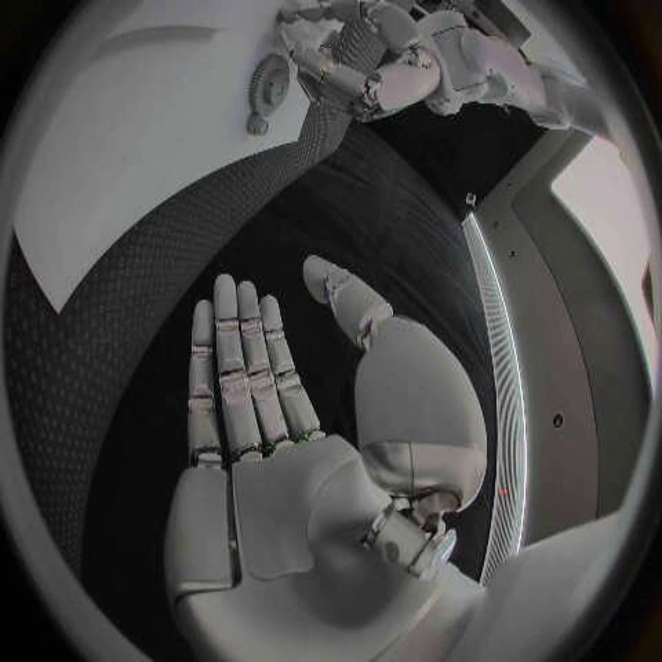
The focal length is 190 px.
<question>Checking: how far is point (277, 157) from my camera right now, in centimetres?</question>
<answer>26.5 cm or so.</answer>
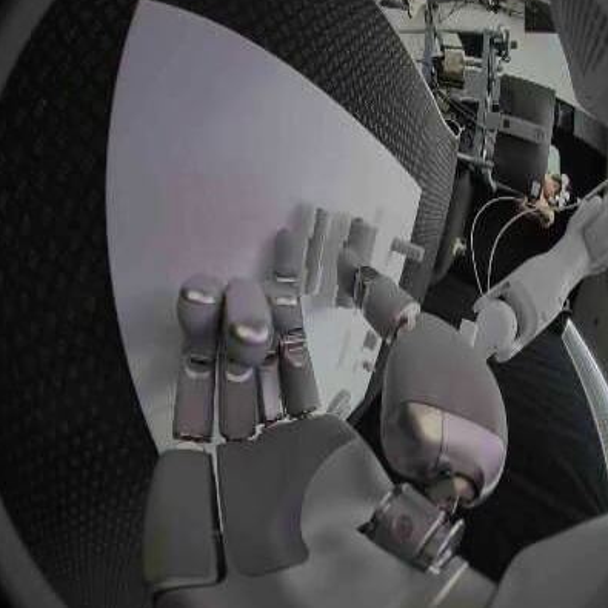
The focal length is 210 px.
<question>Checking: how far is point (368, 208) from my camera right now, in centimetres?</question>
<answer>19.8 cm or so.</answer>
